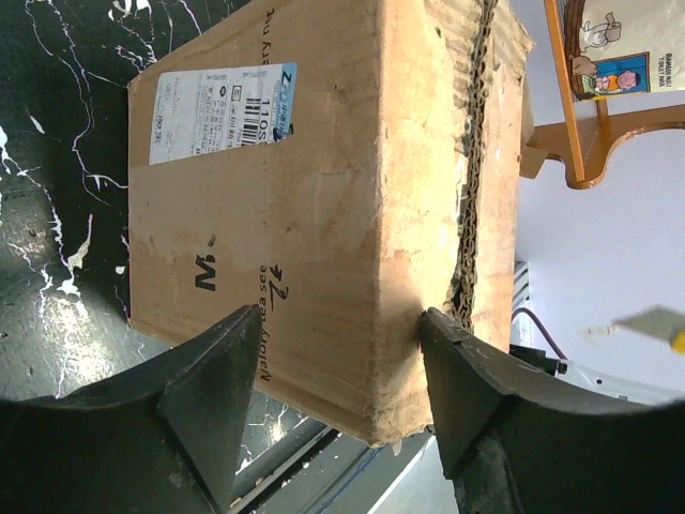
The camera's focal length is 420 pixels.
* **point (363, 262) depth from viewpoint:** 12.9cm
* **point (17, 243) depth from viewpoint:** 23.2cm
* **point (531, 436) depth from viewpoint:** 6.2cm
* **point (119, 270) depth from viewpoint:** 27.3cm
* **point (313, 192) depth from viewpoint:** 14.2cm
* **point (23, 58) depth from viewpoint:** 22.9cm
